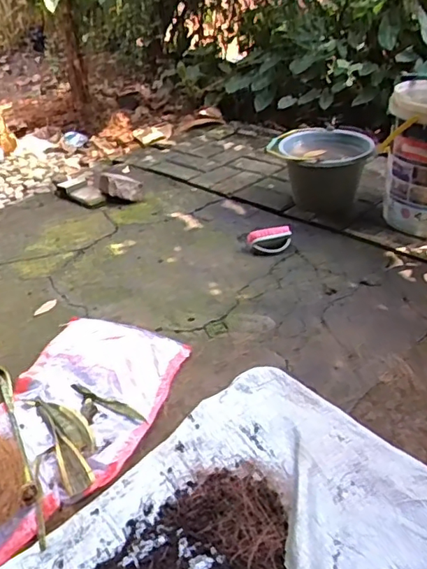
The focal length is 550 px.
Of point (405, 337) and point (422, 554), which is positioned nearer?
point (422, 554)

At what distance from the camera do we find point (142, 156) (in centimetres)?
238.6

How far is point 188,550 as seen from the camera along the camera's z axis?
78.5 cm

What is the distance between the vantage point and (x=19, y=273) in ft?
4.976

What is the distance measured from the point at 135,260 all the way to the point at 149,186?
579 mm

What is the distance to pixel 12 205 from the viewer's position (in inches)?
77.49

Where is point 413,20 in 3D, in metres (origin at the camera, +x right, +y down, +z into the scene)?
(0.900, -1.188, 2.422)

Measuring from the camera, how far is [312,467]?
888mm

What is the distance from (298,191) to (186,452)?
1.062m

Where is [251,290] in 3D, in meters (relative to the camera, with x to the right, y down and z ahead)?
(0.096, 0.015, 1.395)

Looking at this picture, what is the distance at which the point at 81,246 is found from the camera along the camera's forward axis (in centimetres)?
164.2

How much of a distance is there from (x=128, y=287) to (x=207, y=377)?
42.0 centimetres

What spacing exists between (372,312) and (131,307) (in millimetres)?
581

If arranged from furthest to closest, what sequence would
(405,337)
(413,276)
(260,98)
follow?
(260,98)
(413,276)
(405,337)

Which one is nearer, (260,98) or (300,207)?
(300,207)

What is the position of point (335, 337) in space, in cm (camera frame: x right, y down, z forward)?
(26.9, 11.8, 121.3)

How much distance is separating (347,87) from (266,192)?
80.9 cm

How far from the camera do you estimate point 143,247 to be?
163.2 centimetres

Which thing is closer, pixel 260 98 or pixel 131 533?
pixel 131 533

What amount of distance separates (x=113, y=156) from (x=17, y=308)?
48.91 inches

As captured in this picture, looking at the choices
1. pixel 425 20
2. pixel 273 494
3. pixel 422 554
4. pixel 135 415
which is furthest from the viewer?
pixel 425 20

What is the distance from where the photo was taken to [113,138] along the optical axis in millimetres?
2723

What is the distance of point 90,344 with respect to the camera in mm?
1173
